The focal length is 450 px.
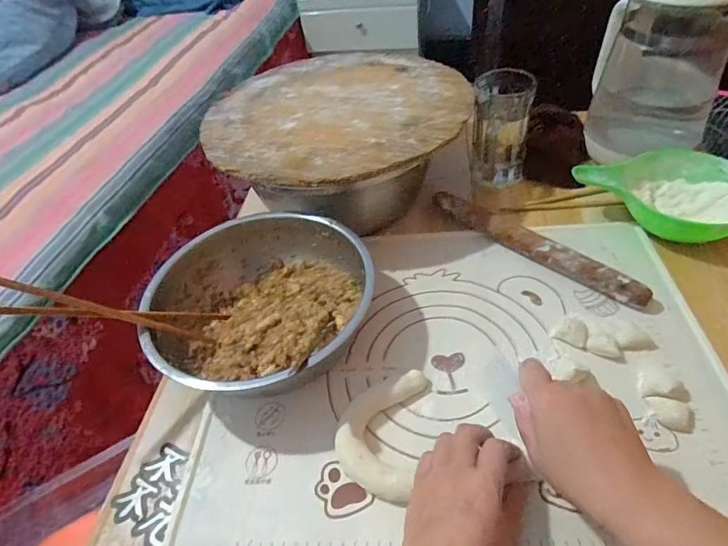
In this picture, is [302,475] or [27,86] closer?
[302,475]

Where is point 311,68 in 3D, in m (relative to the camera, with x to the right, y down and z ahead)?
(-0.082, -0.325, 0.716)

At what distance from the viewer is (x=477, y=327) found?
1.581ft

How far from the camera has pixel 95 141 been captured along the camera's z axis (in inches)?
39.38

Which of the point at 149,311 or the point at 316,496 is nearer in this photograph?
the point at 316,496

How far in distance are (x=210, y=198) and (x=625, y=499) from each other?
0.995 metres

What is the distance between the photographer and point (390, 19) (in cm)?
163.0

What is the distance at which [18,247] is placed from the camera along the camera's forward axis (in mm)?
776

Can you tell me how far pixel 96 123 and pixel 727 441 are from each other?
4.199 ft

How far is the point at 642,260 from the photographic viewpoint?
1.693ft

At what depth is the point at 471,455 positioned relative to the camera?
1.107 feet

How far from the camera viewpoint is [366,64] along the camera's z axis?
2.346 feet

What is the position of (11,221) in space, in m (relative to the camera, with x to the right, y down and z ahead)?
(-0.621, -0.092, 0.812)

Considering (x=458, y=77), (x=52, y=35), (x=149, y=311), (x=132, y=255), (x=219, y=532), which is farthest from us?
(x=52, y=35)

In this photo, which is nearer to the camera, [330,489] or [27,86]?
[330,489]

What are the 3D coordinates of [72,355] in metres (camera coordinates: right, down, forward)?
(-0.492, 0.139, 0.774)

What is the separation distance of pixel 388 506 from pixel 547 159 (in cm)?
55.6

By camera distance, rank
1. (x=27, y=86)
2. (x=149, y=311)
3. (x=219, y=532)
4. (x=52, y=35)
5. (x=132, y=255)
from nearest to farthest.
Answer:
(x=219, y=532) < (x=149, y=311) < (x=132, y=255) < (x=27, y=86) < (x=52, y=35)

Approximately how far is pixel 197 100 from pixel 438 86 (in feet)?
2.502

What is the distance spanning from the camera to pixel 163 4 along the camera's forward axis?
62.91 inches

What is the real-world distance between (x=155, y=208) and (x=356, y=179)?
63.4 cm

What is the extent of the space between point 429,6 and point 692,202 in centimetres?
173.3

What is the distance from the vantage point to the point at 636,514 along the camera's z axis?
26.7 centimetres
